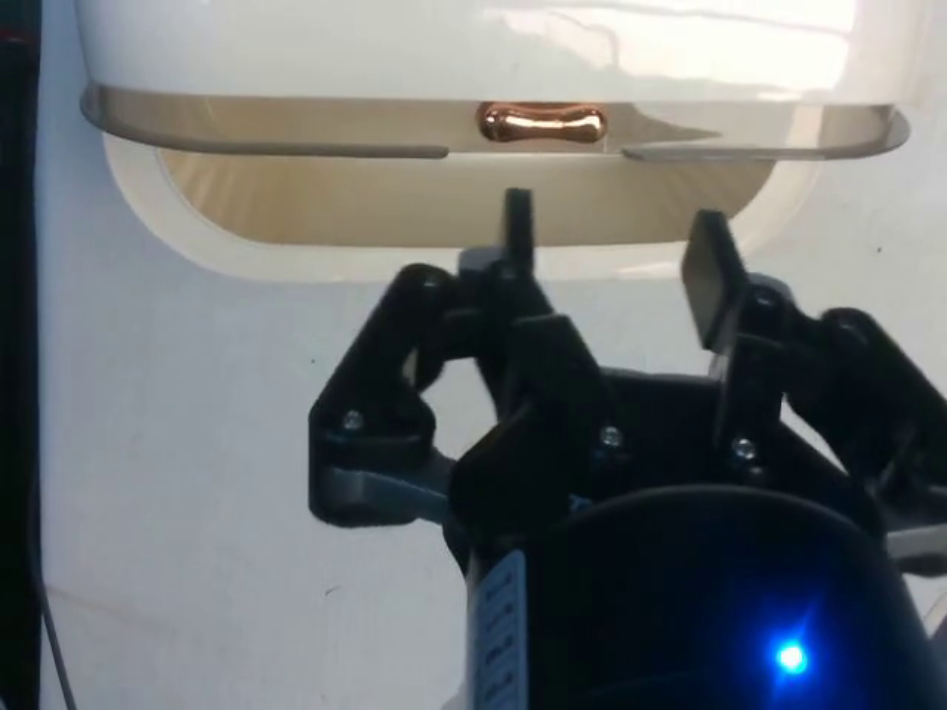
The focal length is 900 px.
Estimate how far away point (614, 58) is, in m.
0.308
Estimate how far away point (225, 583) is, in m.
0.733
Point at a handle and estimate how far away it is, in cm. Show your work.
Pixel: (543, 122)
Endpoints: (478, 122), (605, 122)
Size in the image = 605 - 478 = 127 px
True size ~ 4.6 cm
Depth = focal length * true size / size in the image = 900 * 4.6 / 127 = 32.6 cm
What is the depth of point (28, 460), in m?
0.659
